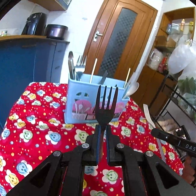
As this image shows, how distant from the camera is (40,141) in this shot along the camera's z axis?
0.171 meters

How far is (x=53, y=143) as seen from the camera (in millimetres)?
180

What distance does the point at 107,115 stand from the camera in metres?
0.123

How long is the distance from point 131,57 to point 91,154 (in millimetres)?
1505

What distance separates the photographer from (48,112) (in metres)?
0.272

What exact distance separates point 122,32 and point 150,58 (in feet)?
1.866

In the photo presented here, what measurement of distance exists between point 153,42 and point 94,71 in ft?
3.498

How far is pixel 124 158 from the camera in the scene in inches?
2.32

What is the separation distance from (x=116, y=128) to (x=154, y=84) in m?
0.916

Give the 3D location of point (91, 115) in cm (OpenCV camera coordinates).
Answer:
(-1.9, 4.8, 26.0)

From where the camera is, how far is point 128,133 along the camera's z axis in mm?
282

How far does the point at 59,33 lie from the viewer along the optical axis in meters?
0.874

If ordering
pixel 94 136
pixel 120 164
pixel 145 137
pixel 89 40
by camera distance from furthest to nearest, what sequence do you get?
pixel 89 40
pixel 145 137
pixel 94 136
pixel 120 164

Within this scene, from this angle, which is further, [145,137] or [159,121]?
[159,121]

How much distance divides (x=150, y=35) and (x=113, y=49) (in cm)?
69.1

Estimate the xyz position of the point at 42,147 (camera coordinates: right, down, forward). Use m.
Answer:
(-0.128, 0.110, 0.162)

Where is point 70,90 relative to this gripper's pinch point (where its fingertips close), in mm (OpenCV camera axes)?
(-72, -60, 81)

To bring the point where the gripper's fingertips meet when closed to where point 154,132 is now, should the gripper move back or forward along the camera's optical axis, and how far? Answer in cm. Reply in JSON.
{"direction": "forward", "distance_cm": 3.0}

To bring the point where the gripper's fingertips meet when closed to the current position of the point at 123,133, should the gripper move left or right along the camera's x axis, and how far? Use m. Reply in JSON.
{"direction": "right", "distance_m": 0.072}

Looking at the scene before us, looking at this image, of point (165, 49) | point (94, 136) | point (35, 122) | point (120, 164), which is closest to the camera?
point (120, 164)

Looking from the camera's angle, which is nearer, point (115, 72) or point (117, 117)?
point (117, 117)

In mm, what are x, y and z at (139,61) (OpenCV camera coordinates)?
(647, -601, 1316)

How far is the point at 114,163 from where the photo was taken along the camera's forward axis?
62 mm

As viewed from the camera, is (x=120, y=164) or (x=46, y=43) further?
(x=46, y=43)

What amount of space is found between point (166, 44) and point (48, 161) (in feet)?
4.466

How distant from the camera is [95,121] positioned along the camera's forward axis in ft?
0.912

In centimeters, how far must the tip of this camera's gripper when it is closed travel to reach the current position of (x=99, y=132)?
3.0
